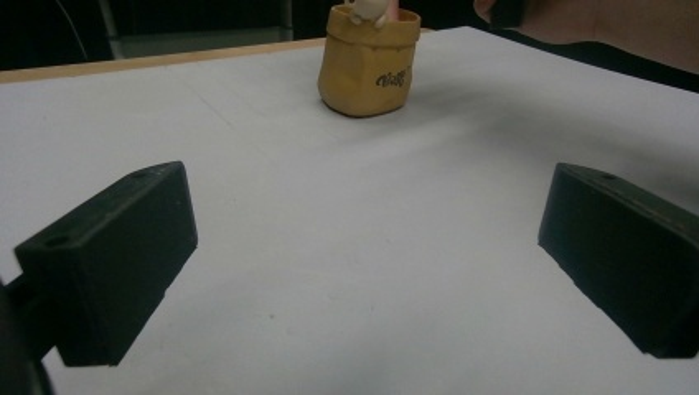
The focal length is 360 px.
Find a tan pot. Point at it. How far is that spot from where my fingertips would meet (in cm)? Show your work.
Where the fingertips would meet: at (365, 182), depth ≈ 10.8 cm
Tan pot: at (365, 78), depth ≈ 29.0 cm
Forward = object depth − fingertip depth = 29.0 − 10.8 = 18.2 cm
Right of the fingertips ≈ 0.8 cm
Down from the fingertips ≈ -9.3 cm
Distance = √(forward² + right² + down²) = √(18.2² + 0.8² + (-9.3)²) = 20.5 cm
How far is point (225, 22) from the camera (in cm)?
162.6
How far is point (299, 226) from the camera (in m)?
0.196
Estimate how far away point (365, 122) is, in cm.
30.6
